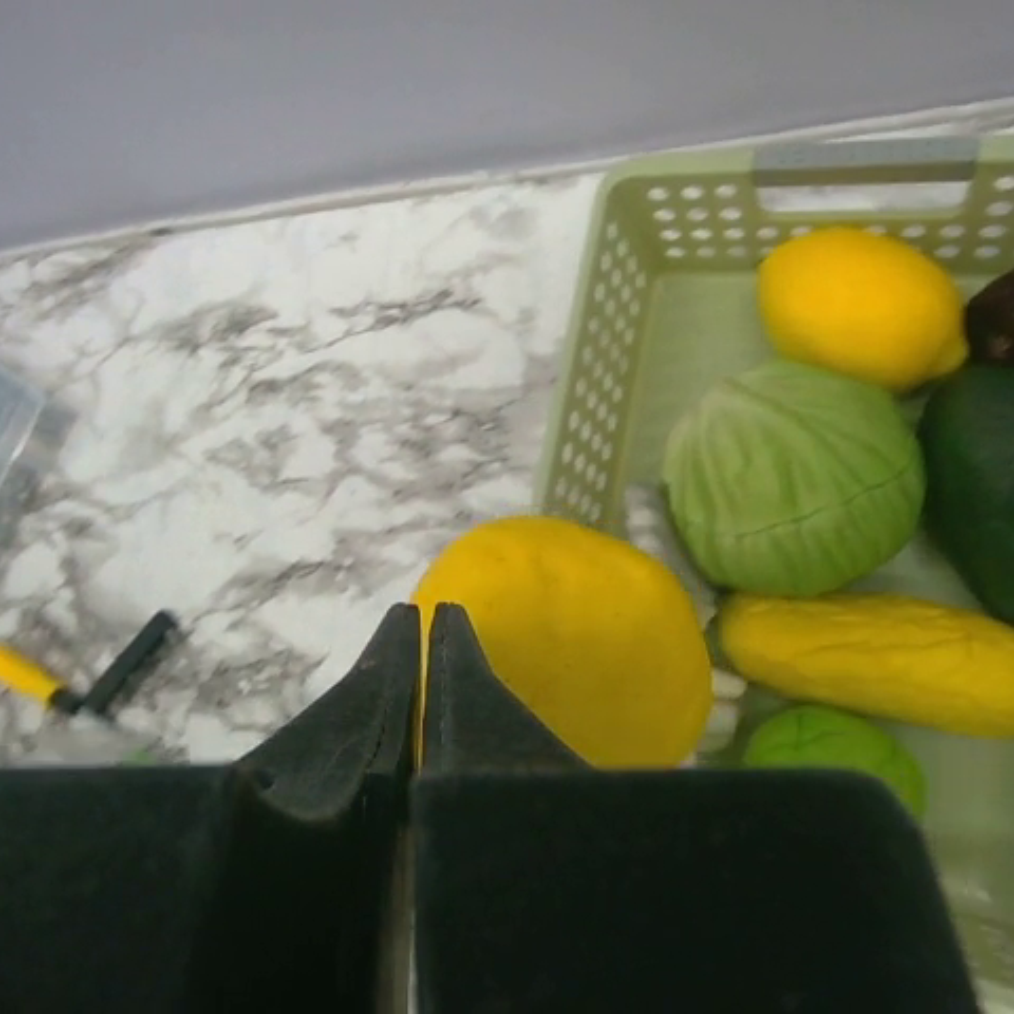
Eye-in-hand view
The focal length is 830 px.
Estimate the actual length of the yellow lemon near column 856, row 305.
A: 8.5 centimeters B: 6.1 centimeters
Answer: A
I'm wondering whether the yellow lemon near column 856, row 305 is less wide than 11 centimeters.
A: Yes B: No
Answer: A
In this picture, how far from the camera is the yellow lemon near column 856, row 305?
A: 127.0 centimeters B: 64.4 centimeters C: 16.6 centimeters D: 32.7 centimeters
Answer: D
